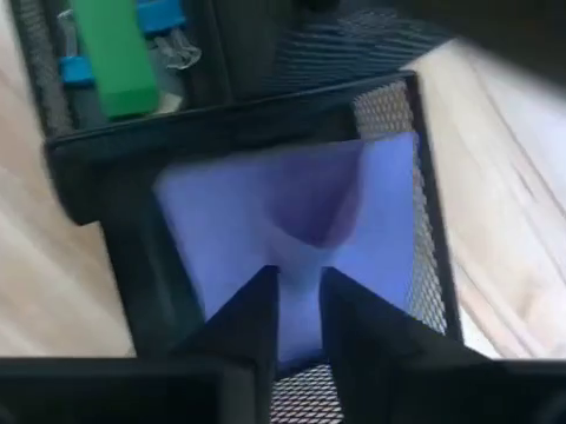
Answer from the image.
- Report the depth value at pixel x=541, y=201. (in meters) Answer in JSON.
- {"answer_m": 0.195}
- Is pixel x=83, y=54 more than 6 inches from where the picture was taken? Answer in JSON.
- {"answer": false}
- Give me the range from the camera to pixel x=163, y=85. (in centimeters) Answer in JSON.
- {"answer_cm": 13.4}
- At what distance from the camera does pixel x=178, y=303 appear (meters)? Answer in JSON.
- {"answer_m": 0.146}
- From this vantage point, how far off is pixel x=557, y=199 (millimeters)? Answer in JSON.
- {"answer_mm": 197}
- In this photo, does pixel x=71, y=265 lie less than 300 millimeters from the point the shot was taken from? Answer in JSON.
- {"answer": true}
